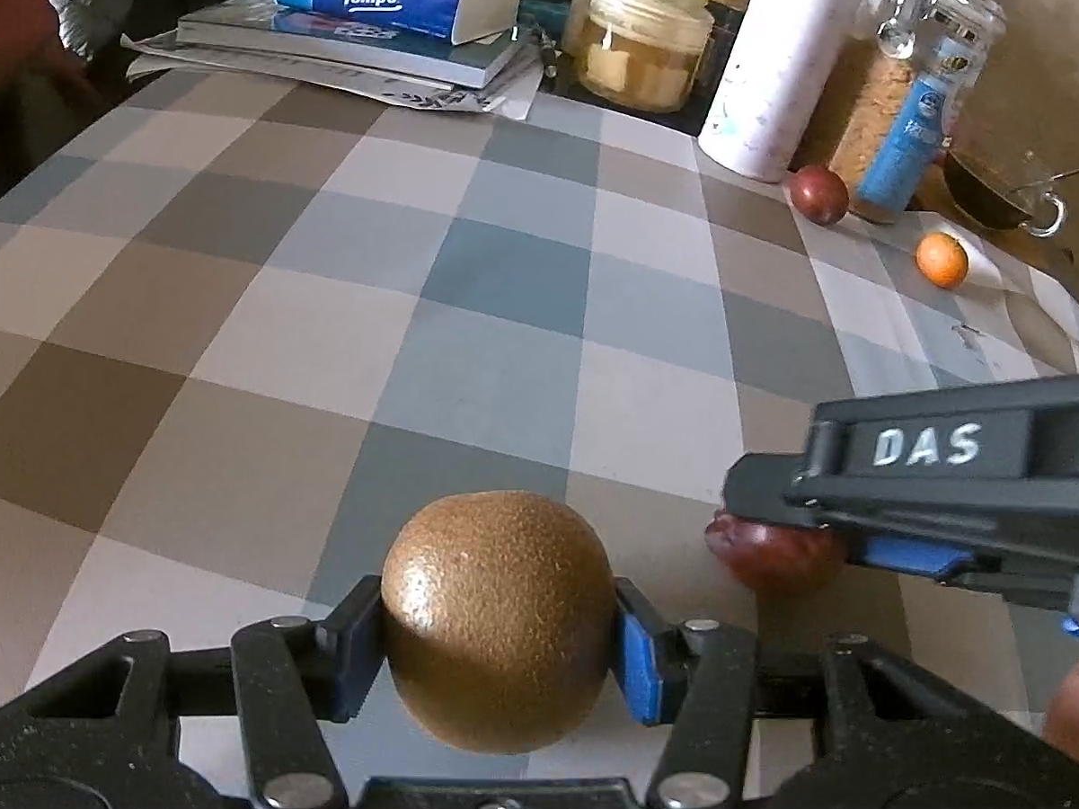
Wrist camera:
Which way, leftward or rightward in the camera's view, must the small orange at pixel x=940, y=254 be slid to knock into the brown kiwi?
Leftward
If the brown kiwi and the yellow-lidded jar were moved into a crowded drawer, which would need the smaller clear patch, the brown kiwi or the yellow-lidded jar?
The brown kiwi
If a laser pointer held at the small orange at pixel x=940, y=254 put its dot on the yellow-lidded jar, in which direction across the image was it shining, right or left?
Left
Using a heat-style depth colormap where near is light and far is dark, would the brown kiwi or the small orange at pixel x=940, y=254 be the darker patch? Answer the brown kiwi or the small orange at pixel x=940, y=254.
The small orange
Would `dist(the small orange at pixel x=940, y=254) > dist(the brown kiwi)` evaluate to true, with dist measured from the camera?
Yes
